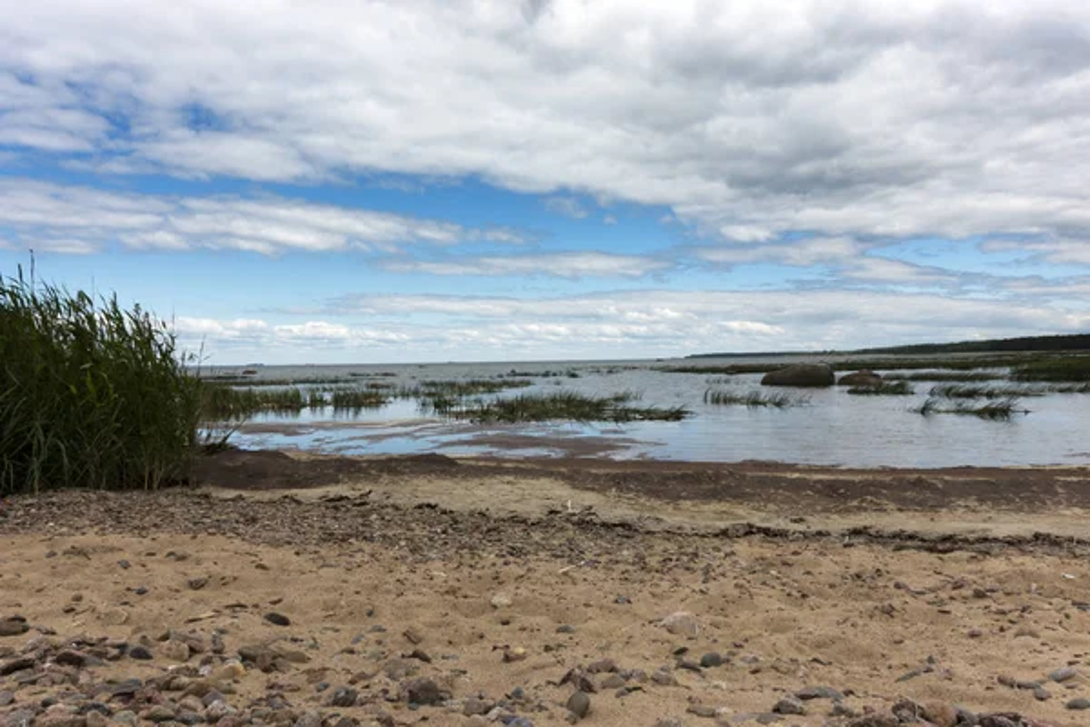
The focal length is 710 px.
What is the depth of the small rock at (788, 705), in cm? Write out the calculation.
Endpoints: (771, 709), (805, 708)
Physical span ~ 15.5 cm
Span in the image = sqrt((805 - 771)**2 + (709 - 708)**2) = 34 px
Depth = focal length * physical span / span in the image = 710 * 15.5 / 34 = 323.7 cm
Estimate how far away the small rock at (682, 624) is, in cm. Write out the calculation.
Endpoints: (661, 619), (700, 629)
Physical span ~ 25.1 cm
Span in the image = sqrt((700 - 661)**2 + (629 - 619)**2) = 40 px
Depth = focal length * physical span / span in the image = 710 * 25.1 / 40 = 445.5 cm
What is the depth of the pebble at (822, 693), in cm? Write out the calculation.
Endpoints: (794, 694), (843, 693)
Physical span ~ 23.5 cm
Span in the image = sqrt((843 - 794)**2 + (694 - 693)**2) = 49 px
Depth = focal length * physical span / span in the image = 710 * 23.5 / 49 = 340.5 cm
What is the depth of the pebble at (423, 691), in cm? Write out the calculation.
Endpoints: (403, 693), (448, 693)
Physical span ~ 21.1 cm
Span in the image = 448 - 403 = 45 px
Depth = focal length * physical span / span in the image = 710 * 21.1 / 45 = 332.9 cm
